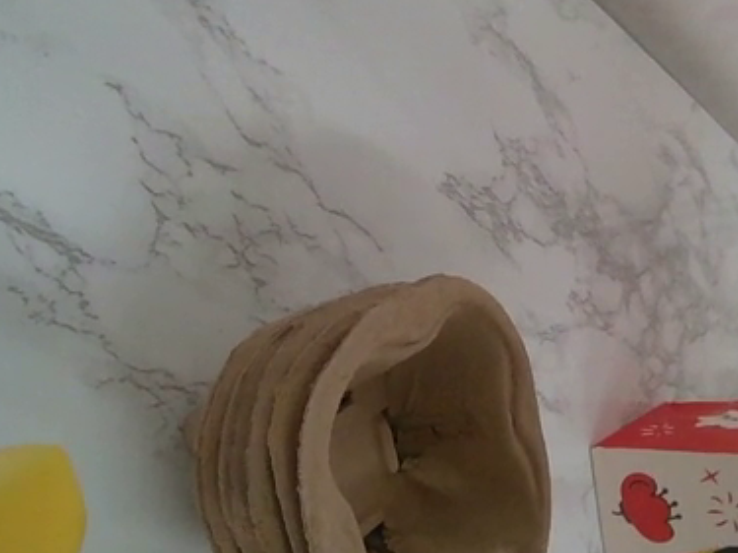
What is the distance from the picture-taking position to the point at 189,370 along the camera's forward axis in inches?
9.80

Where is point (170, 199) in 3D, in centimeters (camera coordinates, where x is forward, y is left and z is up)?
(24.9, 6.2, 2.4)

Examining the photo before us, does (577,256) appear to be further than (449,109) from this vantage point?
Yes

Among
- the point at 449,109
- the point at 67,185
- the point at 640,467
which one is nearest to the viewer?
the point at 67,185

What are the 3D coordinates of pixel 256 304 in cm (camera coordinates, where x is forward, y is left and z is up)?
(27.0, 3.7, -0.9)

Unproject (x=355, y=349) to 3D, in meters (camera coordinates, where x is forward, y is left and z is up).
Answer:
(0.189, 0.003, -0.018)

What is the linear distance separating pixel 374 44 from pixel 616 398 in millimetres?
254

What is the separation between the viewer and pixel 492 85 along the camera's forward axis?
38.4 cm

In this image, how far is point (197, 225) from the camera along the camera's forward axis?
0.838 feet

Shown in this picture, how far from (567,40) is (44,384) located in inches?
13.77

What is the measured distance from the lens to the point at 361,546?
0.607 feet

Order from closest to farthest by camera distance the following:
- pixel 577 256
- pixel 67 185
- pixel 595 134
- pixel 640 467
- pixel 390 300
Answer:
pixel 390 300 → pixel 67 185 → pixel 640 467 → pixel 577 256 → pixel 595 134

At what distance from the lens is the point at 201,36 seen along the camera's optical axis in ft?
0.863

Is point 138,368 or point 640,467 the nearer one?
point 138,368

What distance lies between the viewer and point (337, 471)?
24.5cm

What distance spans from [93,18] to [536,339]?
25.2 centimetres

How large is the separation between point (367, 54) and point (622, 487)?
264 mm

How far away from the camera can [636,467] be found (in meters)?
0.401

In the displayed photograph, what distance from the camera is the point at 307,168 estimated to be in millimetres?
291

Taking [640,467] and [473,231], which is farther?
[640,467]

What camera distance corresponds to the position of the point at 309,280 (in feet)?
0.941

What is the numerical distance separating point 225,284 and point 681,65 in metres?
0.455

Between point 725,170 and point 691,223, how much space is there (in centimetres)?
10.3
